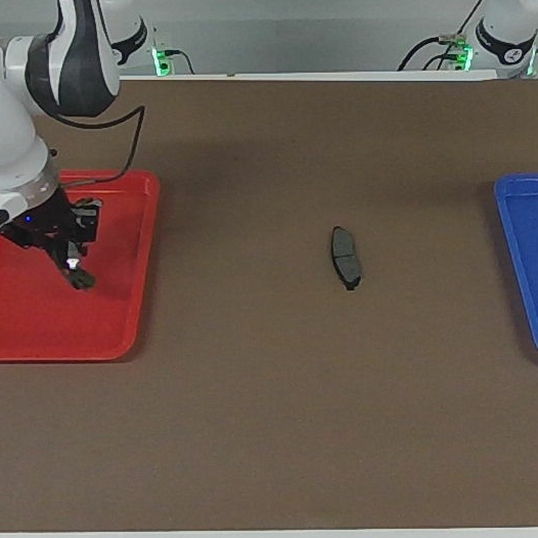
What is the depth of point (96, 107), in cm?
75.0
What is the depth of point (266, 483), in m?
0.81
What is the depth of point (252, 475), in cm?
81.9
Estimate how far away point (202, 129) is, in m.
1.16
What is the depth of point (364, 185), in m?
1.10
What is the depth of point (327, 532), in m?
0.78
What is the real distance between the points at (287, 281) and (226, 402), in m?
0.21
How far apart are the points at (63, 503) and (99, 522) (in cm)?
5.4
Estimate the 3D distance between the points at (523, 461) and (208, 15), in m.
1.50
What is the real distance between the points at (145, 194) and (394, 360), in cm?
49.0
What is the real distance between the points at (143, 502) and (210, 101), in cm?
70.3
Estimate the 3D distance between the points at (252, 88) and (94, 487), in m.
0.74
